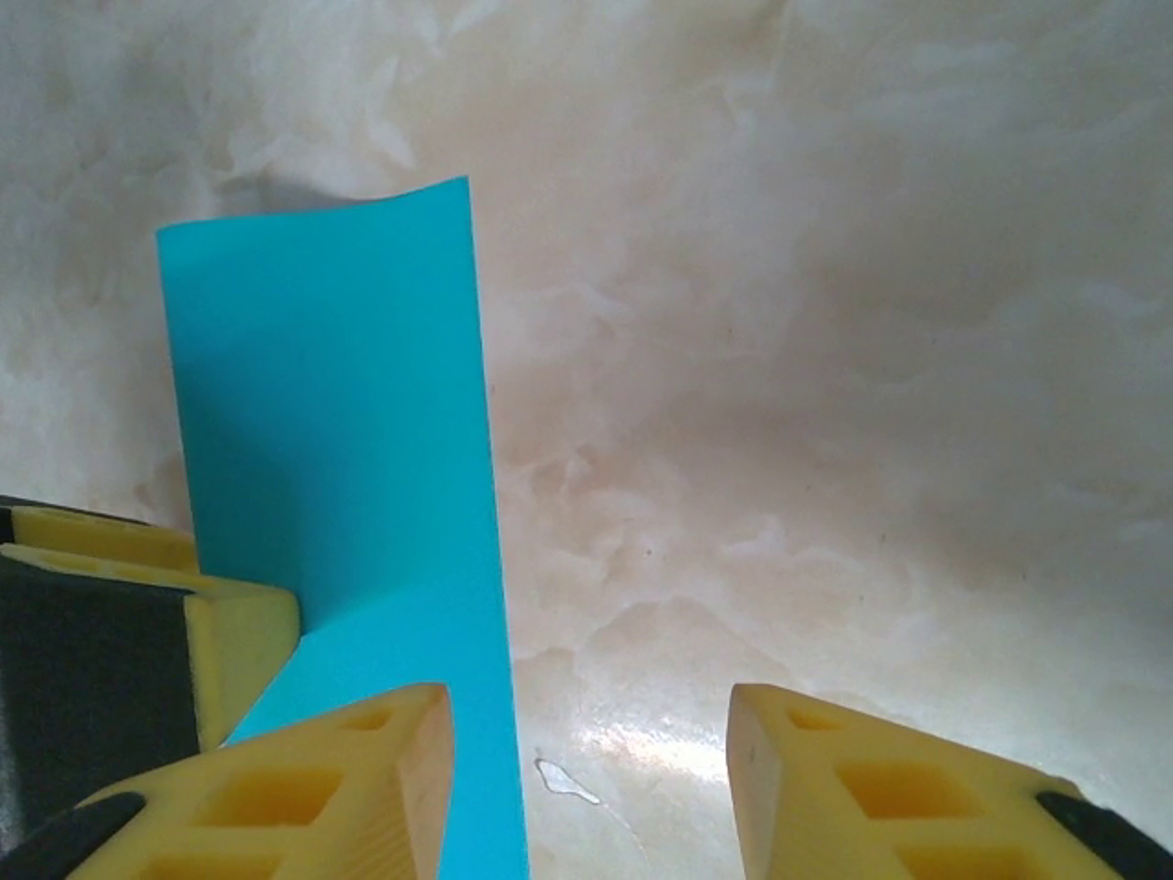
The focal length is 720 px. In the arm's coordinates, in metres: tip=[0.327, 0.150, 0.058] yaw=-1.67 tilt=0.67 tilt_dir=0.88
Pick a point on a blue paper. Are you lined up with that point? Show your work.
Blue paper: at (323, 329)
Where the gripper would land if it went straight down: (733, 617)
Offset right in the image ~ -0.104 m
Offset up in the image ~ 0.056 m
Image right, in the arm's axes = (cos(yaw), sin(yaw)) = (cos(-1.67), sin(-1.67)) = (-0.099, -0.995)
Image up, in the arm's axes = (-sin(yaw), cos(yaw)) = (0.995, -0.099)
Move = offset right * image right + offset up * image up = -0.104 * (-0.099, -0.995) + 0.056 * (0.995, -0.099) = (0.066, 0.098) m
New position = tip + move = (0.327, 0.150) + (0.066, 0.098) = (0.393, 0.248) m
Distance to move = sqrt(0.066**2 + 0.098**2) = 0.118 m
Lined up (within 0.02 m)? 0.118 >= 0.02, so no
